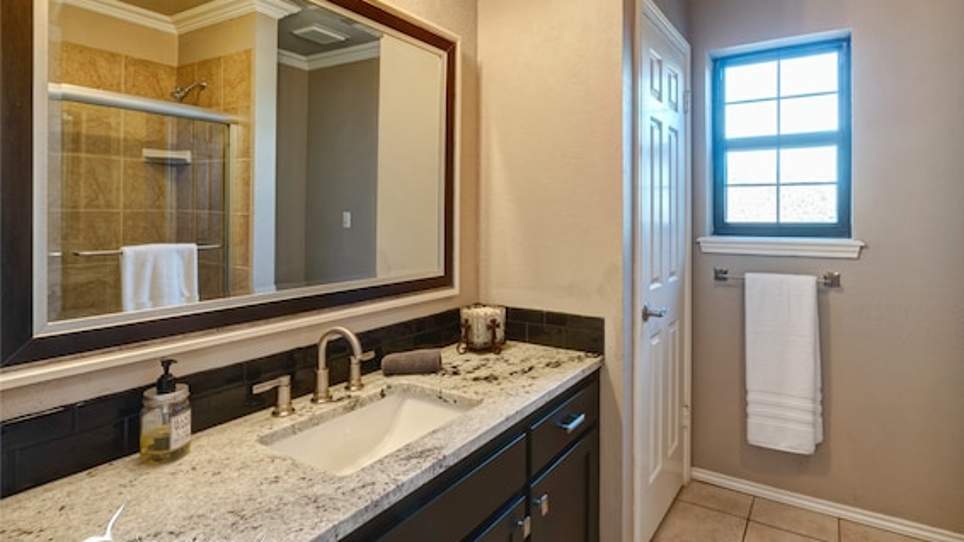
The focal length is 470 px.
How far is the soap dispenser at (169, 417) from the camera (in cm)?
92.6
